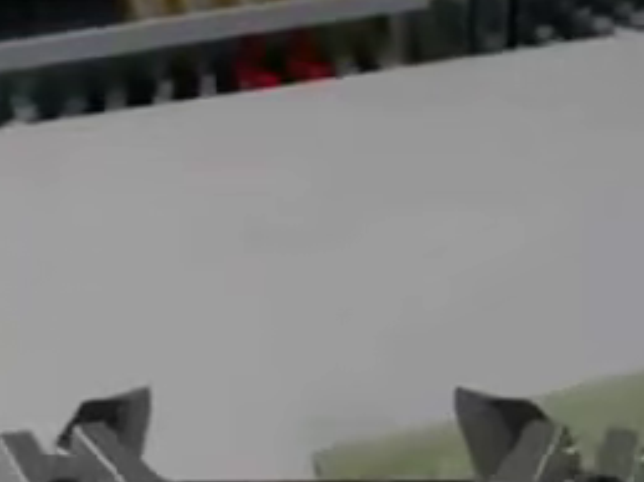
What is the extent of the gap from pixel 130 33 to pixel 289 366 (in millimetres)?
847

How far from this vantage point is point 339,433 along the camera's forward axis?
1.076 ft

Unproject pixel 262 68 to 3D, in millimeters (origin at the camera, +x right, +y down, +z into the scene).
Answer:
(-95, -266, 1254)

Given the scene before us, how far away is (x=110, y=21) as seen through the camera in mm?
1106

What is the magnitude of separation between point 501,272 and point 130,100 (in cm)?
101.0

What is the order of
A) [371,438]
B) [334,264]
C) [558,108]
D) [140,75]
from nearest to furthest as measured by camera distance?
[371,438] → [334,264] → [558,108] → [140,75]

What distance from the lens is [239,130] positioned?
0.59 meters

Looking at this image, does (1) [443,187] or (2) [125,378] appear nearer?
(2) [125,378]

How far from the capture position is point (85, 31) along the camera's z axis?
1089 millimetres

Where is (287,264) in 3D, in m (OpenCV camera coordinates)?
(-0.019, 0.012, 0.435)

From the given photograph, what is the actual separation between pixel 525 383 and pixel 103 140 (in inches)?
14.70

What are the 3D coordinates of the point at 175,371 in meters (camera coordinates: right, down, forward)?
(-0.067, 0.058, 0.367)

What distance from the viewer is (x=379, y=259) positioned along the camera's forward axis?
0.43 meters

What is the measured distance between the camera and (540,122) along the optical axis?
561 millimetres

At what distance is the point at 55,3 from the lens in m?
1.10

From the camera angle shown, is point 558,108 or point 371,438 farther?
point 558,108

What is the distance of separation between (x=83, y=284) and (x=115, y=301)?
0.03 meters

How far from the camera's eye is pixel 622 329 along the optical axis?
1.213ft

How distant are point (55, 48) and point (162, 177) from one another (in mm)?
655

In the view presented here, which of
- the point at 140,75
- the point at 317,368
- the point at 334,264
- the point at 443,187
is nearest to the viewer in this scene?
the point at 317,368

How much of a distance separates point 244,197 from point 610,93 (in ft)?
0.91

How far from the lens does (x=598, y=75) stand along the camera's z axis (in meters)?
0.62

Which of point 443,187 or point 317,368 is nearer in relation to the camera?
point 317,368
